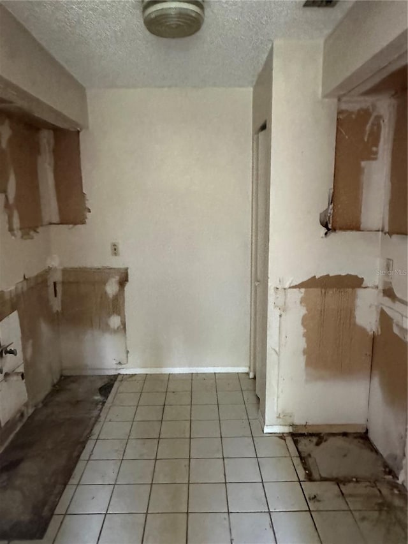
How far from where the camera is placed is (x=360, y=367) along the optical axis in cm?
247

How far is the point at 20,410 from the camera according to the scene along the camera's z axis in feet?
8.55

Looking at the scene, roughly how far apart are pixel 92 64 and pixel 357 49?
162 centimetres

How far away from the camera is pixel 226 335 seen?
3.33 meters

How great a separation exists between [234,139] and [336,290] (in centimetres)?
146

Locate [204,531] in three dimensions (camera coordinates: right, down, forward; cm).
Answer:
(0, 123, 180)

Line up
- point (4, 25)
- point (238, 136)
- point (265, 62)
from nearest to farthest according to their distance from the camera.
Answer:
point (4, 25) < point (265, 62) < point (238, 136)

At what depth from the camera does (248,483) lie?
2098mm

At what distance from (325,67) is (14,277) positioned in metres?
2.33

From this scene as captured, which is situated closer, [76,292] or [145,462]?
[145,462]

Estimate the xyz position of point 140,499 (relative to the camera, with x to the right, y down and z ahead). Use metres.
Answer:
(-0.33, 1.19, 1.99)

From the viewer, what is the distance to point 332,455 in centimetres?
232

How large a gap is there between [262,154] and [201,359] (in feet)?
5.89

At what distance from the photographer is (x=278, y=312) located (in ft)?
7.93

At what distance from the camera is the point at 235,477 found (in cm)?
214

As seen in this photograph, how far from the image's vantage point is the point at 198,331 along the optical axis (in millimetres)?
3318

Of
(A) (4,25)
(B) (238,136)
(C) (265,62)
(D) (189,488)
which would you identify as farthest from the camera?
(B) (238,136)

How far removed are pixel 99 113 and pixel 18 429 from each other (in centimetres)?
240

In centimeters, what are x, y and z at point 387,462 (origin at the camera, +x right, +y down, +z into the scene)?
(107, 111, 222)

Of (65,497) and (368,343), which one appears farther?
(368,343)

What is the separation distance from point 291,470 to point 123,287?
1877 millimetres

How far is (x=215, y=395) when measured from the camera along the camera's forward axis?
3014 mm

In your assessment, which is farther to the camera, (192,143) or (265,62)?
(192,143)
